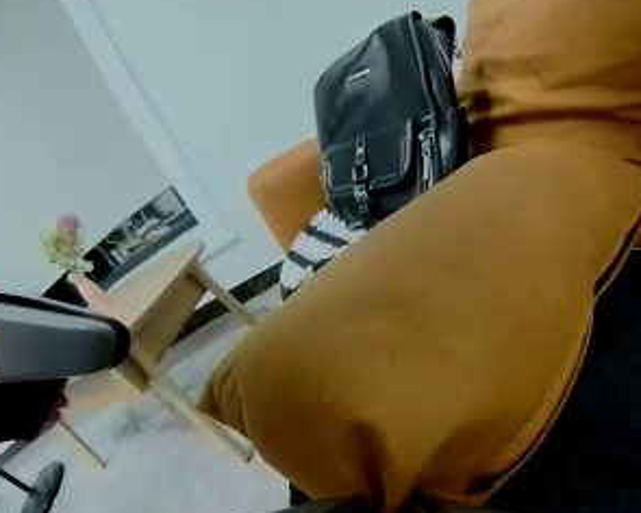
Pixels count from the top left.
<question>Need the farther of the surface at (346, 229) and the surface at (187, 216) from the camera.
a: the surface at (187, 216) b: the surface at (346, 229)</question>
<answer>a</answer>
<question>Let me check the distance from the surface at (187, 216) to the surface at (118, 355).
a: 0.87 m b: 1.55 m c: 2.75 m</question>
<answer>b</answer>
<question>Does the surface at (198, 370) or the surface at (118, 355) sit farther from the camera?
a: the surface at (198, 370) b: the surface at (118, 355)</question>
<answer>a</answer>
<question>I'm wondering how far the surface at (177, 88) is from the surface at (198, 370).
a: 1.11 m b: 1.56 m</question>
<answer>a</answer>
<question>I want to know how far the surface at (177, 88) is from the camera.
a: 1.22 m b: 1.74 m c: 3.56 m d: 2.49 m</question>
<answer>a</answer>
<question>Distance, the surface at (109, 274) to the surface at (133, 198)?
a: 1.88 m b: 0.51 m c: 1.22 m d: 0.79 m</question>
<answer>b</answer>
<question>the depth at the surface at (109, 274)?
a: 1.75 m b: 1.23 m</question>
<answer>a</answer>
